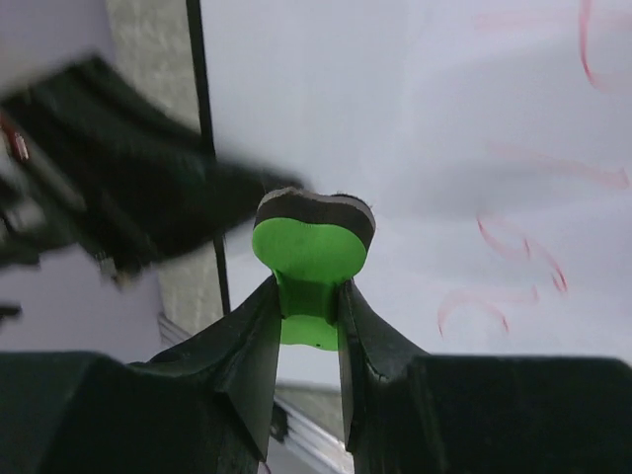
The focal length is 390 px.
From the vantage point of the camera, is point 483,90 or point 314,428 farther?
point 314,428

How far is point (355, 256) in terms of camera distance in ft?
0.389

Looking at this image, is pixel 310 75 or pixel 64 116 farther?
pixel 310 75

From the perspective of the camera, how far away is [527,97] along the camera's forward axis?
27.5 centimetres

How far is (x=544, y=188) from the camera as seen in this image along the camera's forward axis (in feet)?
0.933

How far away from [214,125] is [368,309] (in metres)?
0.467

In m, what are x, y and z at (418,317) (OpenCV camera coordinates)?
(0.095, 0.084, 0.393)

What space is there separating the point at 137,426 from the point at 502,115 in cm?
31.2

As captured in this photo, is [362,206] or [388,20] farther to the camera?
[388,20]

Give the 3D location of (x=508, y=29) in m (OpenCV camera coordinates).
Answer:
(0.129, -0.145, 0.270)

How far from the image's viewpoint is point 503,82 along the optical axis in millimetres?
282

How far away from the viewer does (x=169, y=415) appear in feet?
0.154

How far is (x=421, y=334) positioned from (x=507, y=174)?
183mm

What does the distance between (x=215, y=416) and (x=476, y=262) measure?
318 mm

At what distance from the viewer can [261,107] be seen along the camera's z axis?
0.449 metres

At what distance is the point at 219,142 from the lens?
20.44 inches

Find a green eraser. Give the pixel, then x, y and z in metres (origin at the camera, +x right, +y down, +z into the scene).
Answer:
(311,249), at (-0.004, 0.004, 0.118)

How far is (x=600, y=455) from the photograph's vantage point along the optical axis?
0.029 m
